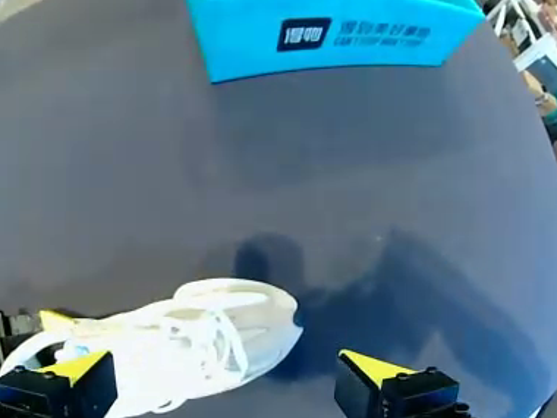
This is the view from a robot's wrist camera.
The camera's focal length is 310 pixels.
[request] 5 inches — is the pale shoe at pixel 178,330 closer than that to the camera?
[reply] Nope.
[request] 8 inches — is pixel 9,233 closer than that to the camera?
[reply] Nope.
[request] 30 inches — is pixel 321,125 closer than that to the camera?
[reply] Yep.
